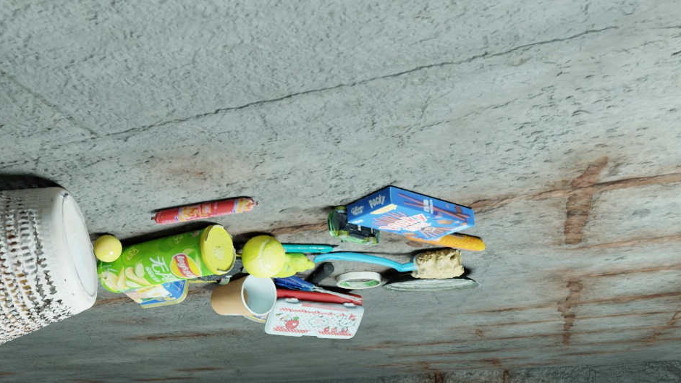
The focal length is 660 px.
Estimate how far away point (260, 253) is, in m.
0.959
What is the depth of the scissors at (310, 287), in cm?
122.4
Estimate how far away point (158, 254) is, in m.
0.955
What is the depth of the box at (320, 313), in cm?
130.3
